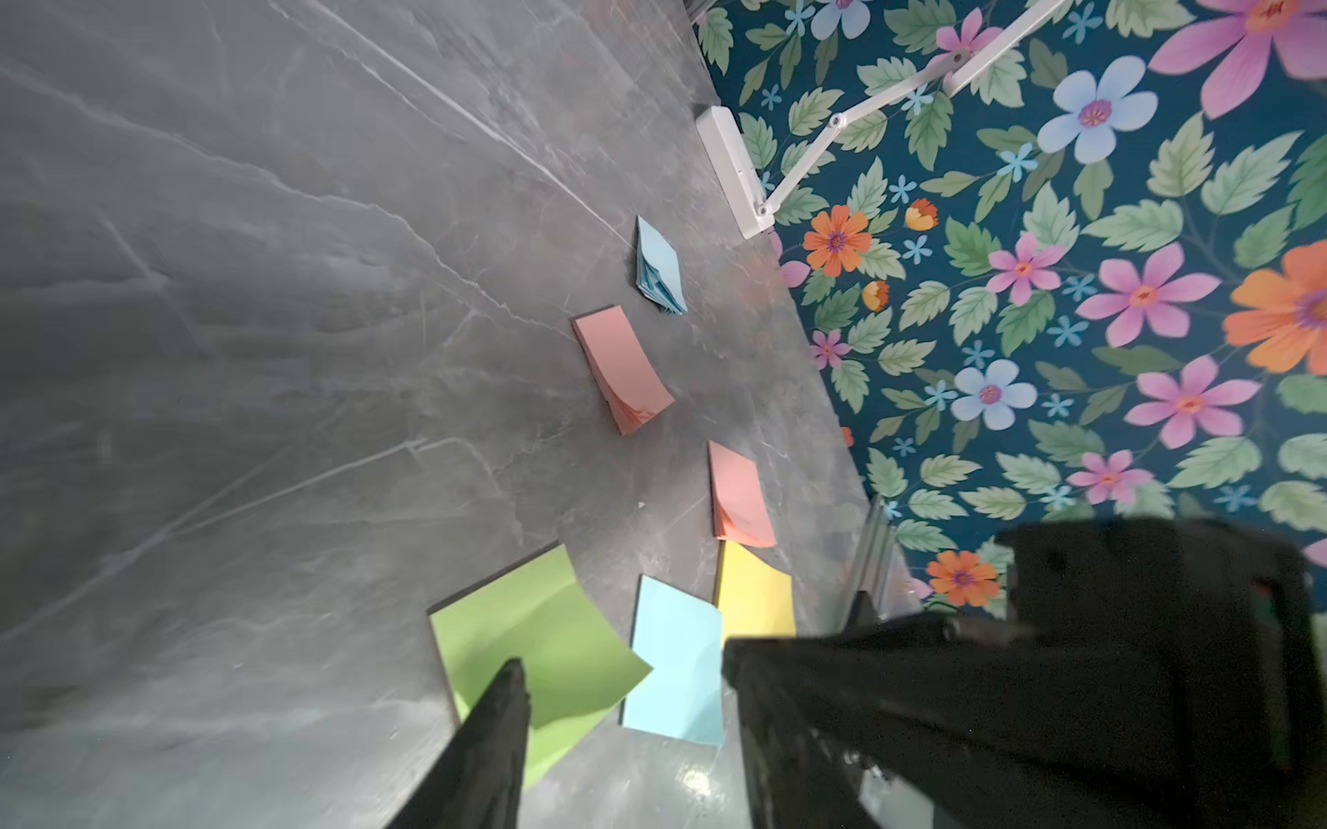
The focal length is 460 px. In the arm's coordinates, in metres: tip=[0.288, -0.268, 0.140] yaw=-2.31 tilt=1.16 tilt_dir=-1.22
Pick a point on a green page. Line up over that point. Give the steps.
Green page: pixel (532, 617)
Where the gripper would land: (391, 679)
Gap right in the picture ≈ 0.060 m
Gap up in the picture ≈ 0.025 m
Picture right, in the arm's axes = (cos(yaw), sin(yaw)) = (cos(-2.31), sin(-2.31)) = (-0.674, -0.739)
Picture up, in the arm's axes = (-sin(yaw), cos(yaw)) = (0.739, -0.674)
Move = gap right * picture right + gap up * picture up = 0.060 * (-0.674, -0.739) + 0.025 * (0.739, -0.674) = (-0.022, -0.061) m
Target = tip + move = (0.288, -0.268) + (-0.022, -0.061) = (0.266, -0.329) m
Distance to move = sqrt((-0.022)^2 + (-0.061)^2) = 0.065 m
Lined up before moving (within 0.02 m)? 0.065 >= 0.02, so no
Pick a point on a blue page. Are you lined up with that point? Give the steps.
Blue page: pixel (674, 703)
Where the gripper would land: (391, 679)
Gap right in the picture ≈ 0.169 m
Gap up in the picture ≈ -0.012 m
Picture right, in the arm's axes = (cos(yaw), sin(yaw)) = (cos(-2.31), sin(-2.31)) = (-0.674, -0.739)
Picture up, in the arm's axes = (-sin(yaw), cos(yaw)) = (0.739, -0.674)
Move = gap right * picture right + gap up * picture up = 0.169 * (-0.674, -0.739) + (-0.012) * (0.739, -0.674) = (-0.123, -0.117) m
Target = tip + move = (0.288, -0.268) + (-0.123, -0.117) = (0.165, -0.385) m
Distance to move = sqrt((-0.123)^2 + (-0.117)^2) = 0.170 m
Lined up (within 0.02 m)? 0.170 >= 0.02, so no
